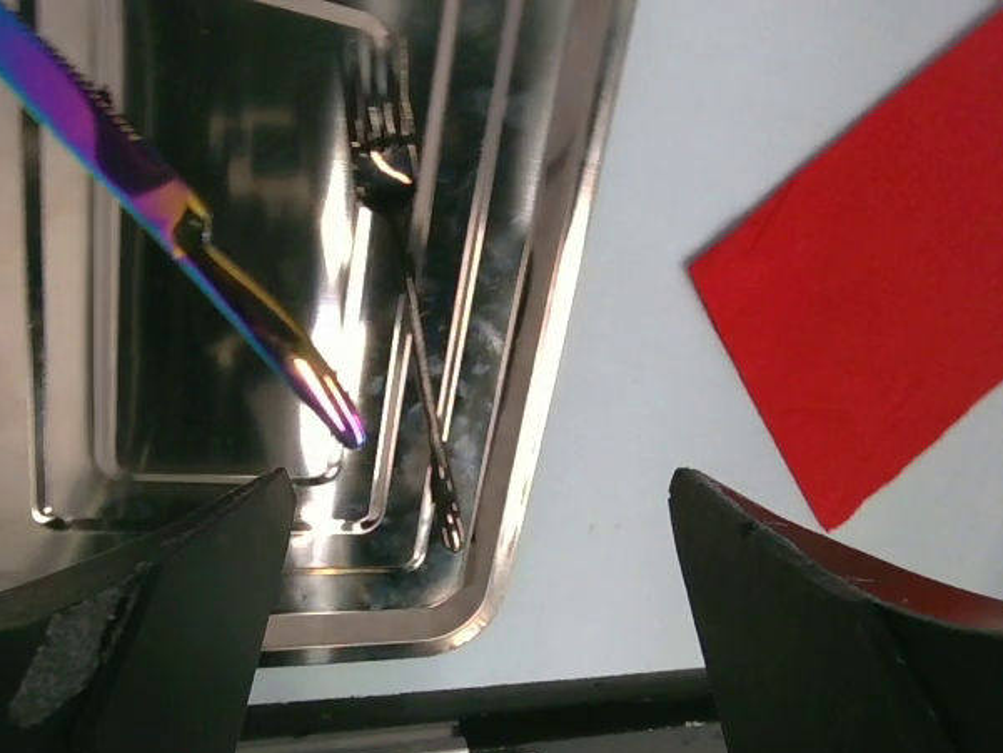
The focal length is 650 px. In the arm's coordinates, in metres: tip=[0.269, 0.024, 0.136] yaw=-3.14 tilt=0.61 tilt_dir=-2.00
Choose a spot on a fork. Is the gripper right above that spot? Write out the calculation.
Fork: pixel (383, 134)
Where the gripper would land: (391, 351)
Error right in the picture ≈ 0.000 m
Error up in the picture ≈ 0.082 m
Picture right, in the arm's axes = (cos(yaw), sin(yaw)) = (cos(-3.14), sin(-3.14)) = (-1.000, -0.002)
Picture up, in the arm's axes = (-sin(yaw), cos(yaw)) = (0.002, -1.000)
Move = error right × picture right + error up × picture up = 0.000 × (-1.000, -0.002) + 0.082 × (0.002, -1.000) = (0.000, -0.082) m
New position = tip + move = (0.269, 0.024) + (0.000, -0.082) = (0.269, -0.058) m
Distance to move = √(0.000² + (-0.082)²) = 0.082 m
Lined up (within 0.02 m)? 0.082 ≥ 0.02, so no
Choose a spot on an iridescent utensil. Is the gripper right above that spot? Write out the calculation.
Iridescent utensil: pixel (52, 90)
Where the gripper would land: (391, 351)
Error right in the picture ≈ -0.100 m
Error up in the picture ≈ 0.092 m
Picture right, in the arm's axes = (cos(yaw), sin(yaw)) = (cos(-3.14), sin(-3.14)) = (-1.000, -0.002)
Picture up, in the arm's axes = (-sin(yaw), cos(yaw)) = (0.002, -1.000)
Move = error right × picture right + error up × picture up = -0.100 × (-1.000, -0.002) + 0.092 × (0.002, -1.000) = (0.100, -0.092) m
New position = tip + move = (0.269, 0.024) + (0.100, -0.092) = (0.369, -0.068) m
Distance to move = √(0.100² + (-0.092)²) = 0.136 m
Lined up (within 0.02 m)? 0.136 ≥ 0.02, so no
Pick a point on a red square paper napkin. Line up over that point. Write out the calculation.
Red square paper napkin: pixel (860, 293)
Where the gripper would land: (391, 351)
Error right in the picture ≈ 0.243 m
Error up in the picture ≈ 0.012 m
Picture right, in the arm's axes = (cos(yaw), sin(yaw)) = (cos(-3.14), sin(-3.14)) = (-1.000, -0.002)
Picture up, in the arm's axes = (-sin(yaw), cos(yaw)) = (0.002, -1.000)
Move = error right × picture right + error up × picture up = 0.243 × (-1.000, -0.002) + 0.012 × (0.002, -1.000) = (-0.243, -0.012) m
New position = tip + move = (0.269, 0.024) + (-0.243, -0.012) = (0.026, 0.012) m
Distance to move = √((-0.243)² + (-0.012)²) = 0.243 m
Lined up already (within 0.02 m)? 0.243 ≥ 0.02, so no
